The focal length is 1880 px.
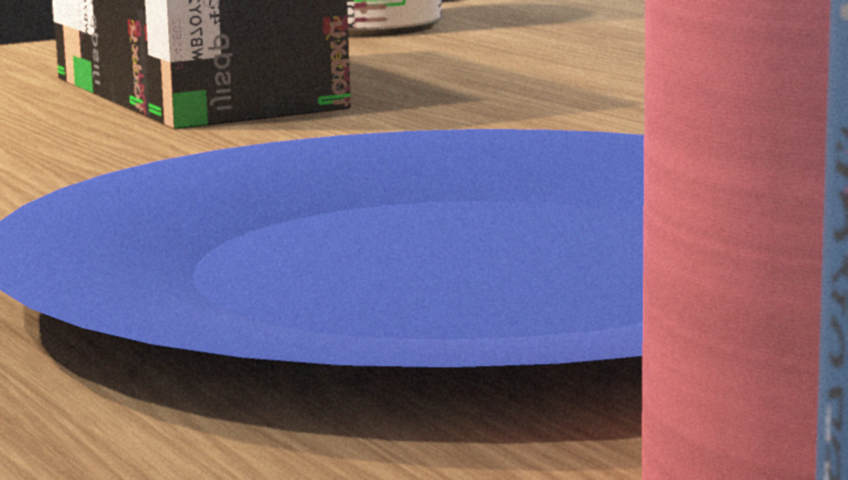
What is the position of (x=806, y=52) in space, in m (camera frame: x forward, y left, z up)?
(0.253, -0.052, 0.025)

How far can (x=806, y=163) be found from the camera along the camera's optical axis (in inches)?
10.11

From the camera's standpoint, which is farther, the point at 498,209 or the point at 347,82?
the point at 347,82

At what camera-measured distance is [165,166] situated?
0.508m

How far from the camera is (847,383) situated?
0.164 meters

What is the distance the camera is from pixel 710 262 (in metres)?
0.272

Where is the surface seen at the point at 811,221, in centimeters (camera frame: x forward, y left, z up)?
(25.8, -5.3, 0.3)

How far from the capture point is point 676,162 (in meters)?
0.276

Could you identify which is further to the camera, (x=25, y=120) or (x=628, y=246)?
(x=25, y=120)

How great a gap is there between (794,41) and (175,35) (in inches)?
15.68

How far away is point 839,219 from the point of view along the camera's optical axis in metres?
0.165

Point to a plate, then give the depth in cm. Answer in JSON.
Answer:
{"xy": [353, 249], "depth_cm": 45.6}

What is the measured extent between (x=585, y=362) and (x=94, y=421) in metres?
0.099

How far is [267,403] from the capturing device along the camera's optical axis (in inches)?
14.16

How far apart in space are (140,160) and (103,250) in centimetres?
15.5

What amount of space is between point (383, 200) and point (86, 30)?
240 mm

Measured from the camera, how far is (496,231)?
1.544 feet

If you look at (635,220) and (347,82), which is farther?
(347,82)
